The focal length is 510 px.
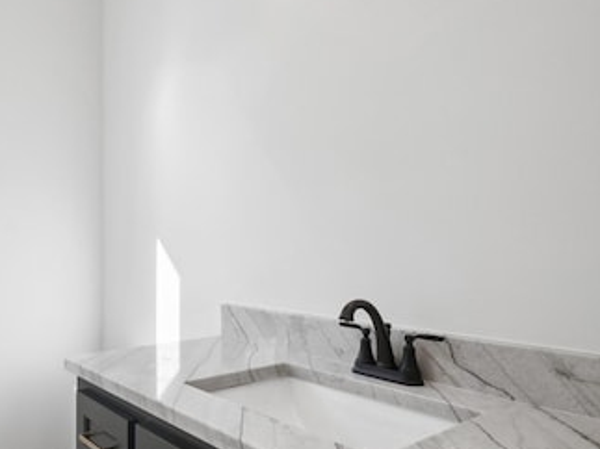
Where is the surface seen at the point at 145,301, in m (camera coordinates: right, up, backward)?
(-0.63, -0.31, -1.95)

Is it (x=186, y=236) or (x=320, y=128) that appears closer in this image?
(x=320, y=128)

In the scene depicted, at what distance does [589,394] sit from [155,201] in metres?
1.44

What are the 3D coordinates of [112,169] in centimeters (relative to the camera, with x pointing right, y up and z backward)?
(-84, 25, -215)

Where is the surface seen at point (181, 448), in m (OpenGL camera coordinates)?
(-0.21, -0.39, -0.85)

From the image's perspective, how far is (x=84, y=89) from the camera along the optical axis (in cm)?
218

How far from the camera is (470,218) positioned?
1.14 metres

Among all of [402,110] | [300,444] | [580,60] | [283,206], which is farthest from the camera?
[283,206]

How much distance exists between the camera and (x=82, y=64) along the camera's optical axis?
2.17 metres

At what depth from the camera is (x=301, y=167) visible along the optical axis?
142cm

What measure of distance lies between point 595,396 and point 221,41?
1.34 meters

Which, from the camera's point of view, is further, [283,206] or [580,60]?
[283,206]

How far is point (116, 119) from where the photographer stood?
7.01 feet

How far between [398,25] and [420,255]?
0.52 metres

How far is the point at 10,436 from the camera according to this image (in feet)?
6.09

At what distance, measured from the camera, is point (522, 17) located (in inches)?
43.0

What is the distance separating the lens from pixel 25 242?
1.95 metres

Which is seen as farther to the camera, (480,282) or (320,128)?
(320,128)

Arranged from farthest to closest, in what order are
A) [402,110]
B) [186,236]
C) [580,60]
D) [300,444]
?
[186,236]
[402,110]
[580,60]
[300,444]

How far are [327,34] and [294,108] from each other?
0.66ft

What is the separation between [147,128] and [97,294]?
2.67ft

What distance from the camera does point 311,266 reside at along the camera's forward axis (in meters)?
1.40

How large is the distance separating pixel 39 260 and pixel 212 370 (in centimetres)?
125
